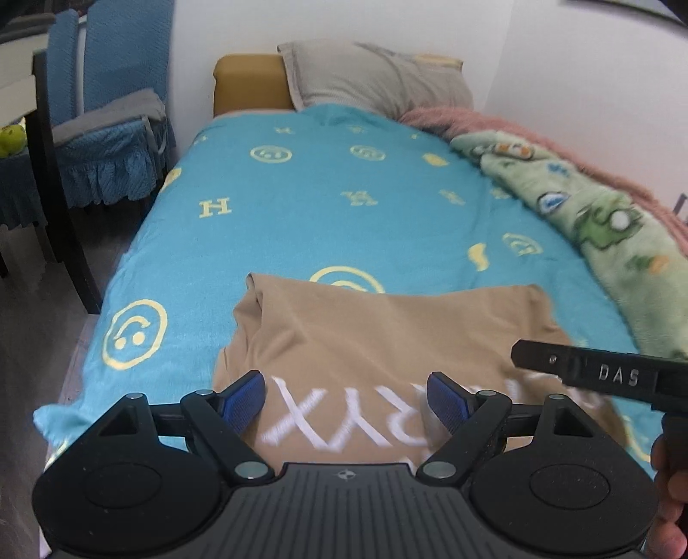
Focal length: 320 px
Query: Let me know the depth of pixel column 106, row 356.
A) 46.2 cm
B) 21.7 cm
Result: B)
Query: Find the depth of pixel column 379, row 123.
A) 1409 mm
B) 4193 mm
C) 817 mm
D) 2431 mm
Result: C)
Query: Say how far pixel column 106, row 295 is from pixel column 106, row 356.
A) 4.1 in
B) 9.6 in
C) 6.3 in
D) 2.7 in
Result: A)
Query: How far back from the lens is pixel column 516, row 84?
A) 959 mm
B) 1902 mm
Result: A)
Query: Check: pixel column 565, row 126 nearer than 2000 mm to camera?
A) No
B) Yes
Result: B)
